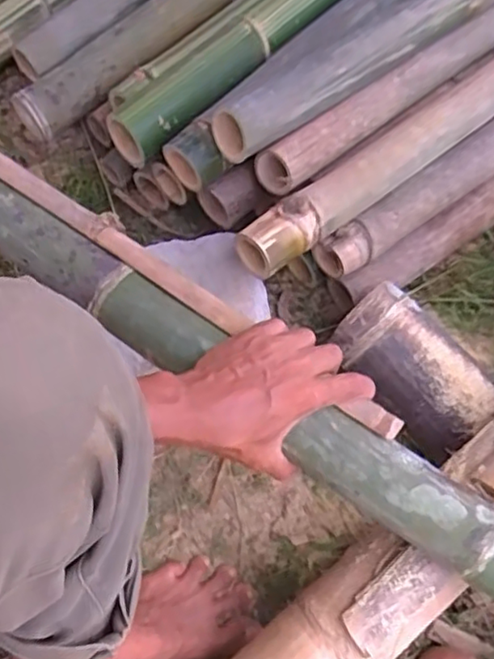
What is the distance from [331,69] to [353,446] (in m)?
0.397

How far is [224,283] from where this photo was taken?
2.345 ft

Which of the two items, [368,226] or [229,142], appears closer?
[229,142]

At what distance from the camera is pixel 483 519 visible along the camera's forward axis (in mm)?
503

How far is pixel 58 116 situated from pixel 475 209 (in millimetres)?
514

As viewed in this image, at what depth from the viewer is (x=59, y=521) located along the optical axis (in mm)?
225

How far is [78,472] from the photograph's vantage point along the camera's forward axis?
224 millimetres

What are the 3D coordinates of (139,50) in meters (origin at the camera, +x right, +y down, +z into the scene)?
(-0.134, -0.338, 0.809)

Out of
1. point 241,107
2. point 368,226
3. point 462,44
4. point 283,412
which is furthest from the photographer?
point 462,44

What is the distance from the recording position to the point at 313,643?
525mm

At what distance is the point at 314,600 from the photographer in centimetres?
54.7

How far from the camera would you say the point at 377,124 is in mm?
767

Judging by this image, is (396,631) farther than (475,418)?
No

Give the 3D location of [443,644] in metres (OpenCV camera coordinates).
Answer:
(0.199, 0.323, 0.654)

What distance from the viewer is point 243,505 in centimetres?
69.5

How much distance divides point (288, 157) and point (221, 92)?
0.387 feet

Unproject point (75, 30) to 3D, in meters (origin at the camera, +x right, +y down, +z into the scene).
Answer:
(-0.208, -0.355, 0.787)

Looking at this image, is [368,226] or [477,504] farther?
[368,226]

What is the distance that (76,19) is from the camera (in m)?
0.789

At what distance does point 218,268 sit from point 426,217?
243mm

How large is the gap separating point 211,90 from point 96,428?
0.590 meters

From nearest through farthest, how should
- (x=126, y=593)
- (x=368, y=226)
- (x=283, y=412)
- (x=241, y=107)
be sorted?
1. (x=126, y=593)
2. (x=283, y=412)
3. (x=241, y=107)
4. (x=368, y=226)

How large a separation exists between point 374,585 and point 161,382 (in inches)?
9.78
